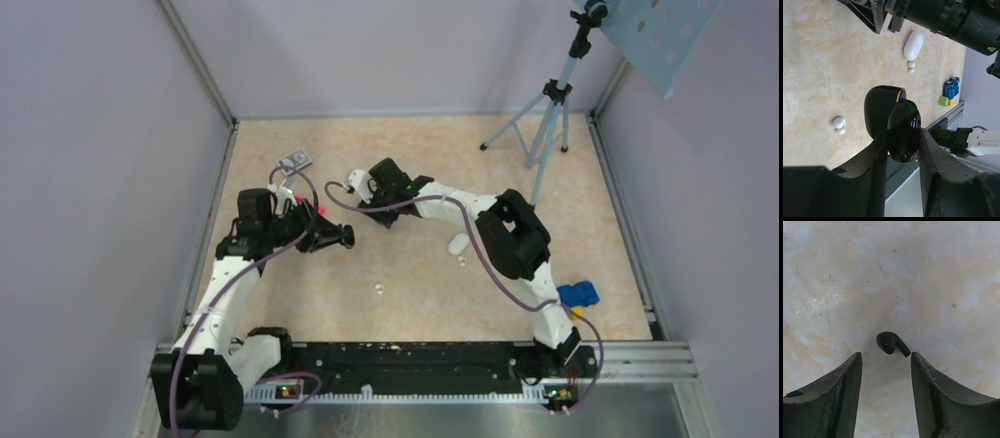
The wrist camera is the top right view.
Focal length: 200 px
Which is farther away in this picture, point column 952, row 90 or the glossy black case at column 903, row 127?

point column 952, row 90

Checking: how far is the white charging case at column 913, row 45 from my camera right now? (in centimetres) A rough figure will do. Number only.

41

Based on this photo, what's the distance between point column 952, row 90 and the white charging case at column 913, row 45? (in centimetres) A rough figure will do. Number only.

29

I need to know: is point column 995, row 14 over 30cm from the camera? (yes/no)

no

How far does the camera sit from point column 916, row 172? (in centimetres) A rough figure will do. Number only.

61

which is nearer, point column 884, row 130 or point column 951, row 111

point column 884, row 130

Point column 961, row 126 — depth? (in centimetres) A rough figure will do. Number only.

94

